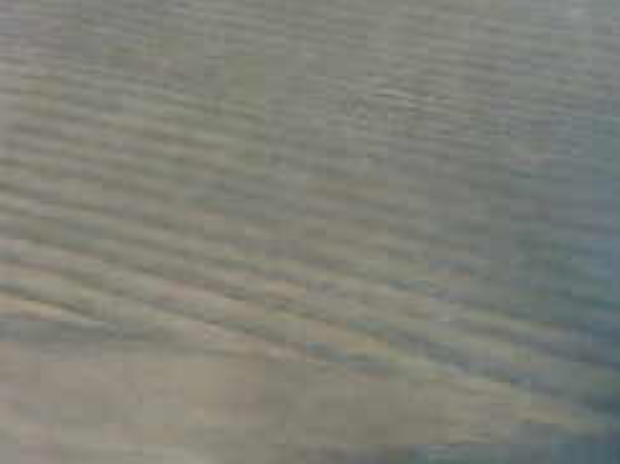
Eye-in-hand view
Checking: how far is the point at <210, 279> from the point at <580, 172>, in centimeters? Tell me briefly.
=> As the crow flies, the point at <210, 279> to the point at <580, 172> is 9.7 centimeters.
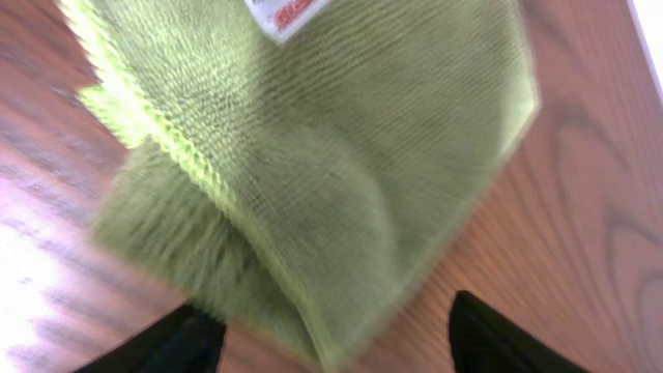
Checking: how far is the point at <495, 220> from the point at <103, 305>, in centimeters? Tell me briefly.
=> As the crow flies, the point at <495, 220> to the point at <103, 305> is 19.3 centimeters.
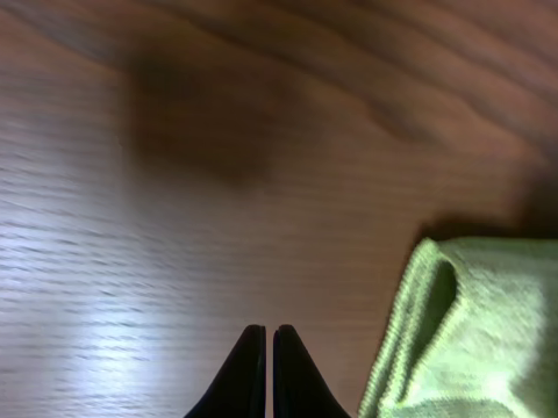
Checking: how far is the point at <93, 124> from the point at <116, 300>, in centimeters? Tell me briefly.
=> As the crow flies, the point at <93, 124> to the point at <116, 300> is 5.9 centimeters.
